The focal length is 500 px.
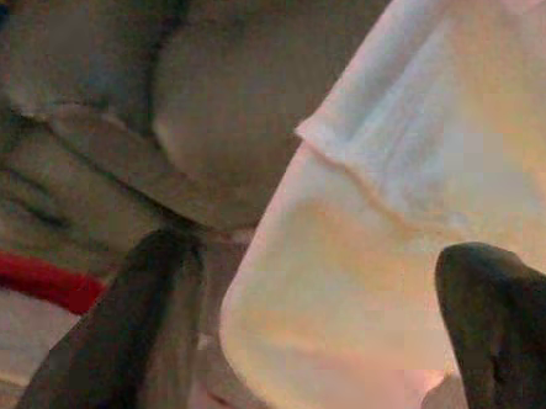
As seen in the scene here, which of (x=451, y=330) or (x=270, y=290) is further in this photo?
(x=270, y=290)

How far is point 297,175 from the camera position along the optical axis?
113 mm

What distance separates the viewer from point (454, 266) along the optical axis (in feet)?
0.303

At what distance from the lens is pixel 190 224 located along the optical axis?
1078 millimetres

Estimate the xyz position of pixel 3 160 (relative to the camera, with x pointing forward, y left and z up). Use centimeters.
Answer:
(90.3, 48.2, 7.7)

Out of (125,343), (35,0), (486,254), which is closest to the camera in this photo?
(125,343)

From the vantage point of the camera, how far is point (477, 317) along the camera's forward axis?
0.081m

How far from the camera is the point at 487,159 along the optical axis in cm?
11.7

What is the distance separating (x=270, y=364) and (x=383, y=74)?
0.076 metres

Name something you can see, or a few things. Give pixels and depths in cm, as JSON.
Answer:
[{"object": "white garment", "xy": [445, 182], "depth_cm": 11.8}]

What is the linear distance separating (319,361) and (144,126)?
0.694 meters

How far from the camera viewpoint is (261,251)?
12.0 centimetres

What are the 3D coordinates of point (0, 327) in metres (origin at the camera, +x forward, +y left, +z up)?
(0.421, 0.231, -0.104)

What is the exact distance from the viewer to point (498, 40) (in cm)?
10.7

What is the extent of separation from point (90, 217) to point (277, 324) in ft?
3.192

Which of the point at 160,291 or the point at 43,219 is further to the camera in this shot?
the point at 43,219

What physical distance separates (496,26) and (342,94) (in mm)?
36

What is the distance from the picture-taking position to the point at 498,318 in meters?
0.073
